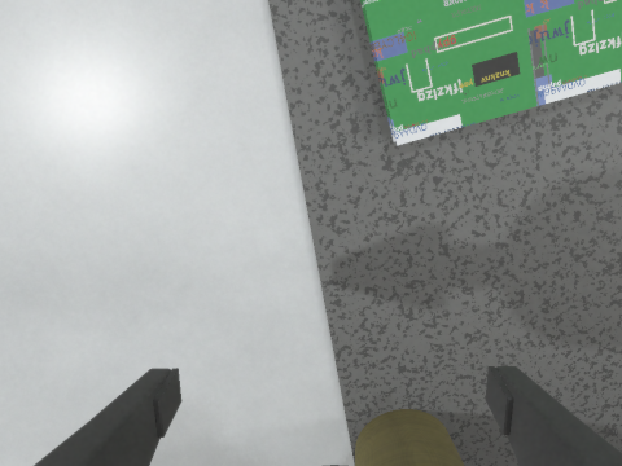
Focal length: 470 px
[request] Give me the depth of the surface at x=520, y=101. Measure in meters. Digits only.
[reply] 0.180
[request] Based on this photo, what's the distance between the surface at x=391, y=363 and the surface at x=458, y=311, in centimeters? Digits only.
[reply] 4.2
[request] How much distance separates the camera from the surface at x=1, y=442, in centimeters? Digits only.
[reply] 25.7
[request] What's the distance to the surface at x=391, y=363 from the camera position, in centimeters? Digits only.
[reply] 23.4
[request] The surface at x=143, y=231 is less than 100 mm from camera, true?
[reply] Nope
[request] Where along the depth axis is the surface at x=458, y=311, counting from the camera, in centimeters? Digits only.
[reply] 22.4
